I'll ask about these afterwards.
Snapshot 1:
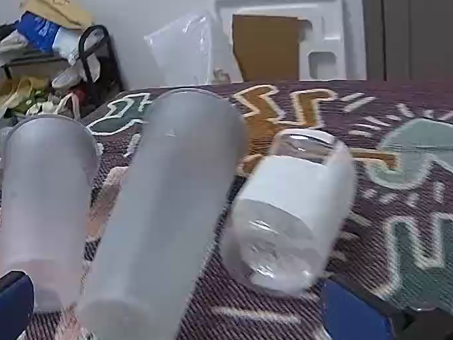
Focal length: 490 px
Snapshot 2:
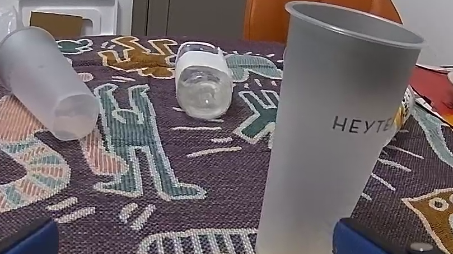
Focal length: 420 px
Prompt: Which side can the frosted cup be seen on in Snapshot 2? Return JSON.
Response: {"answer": "right"}

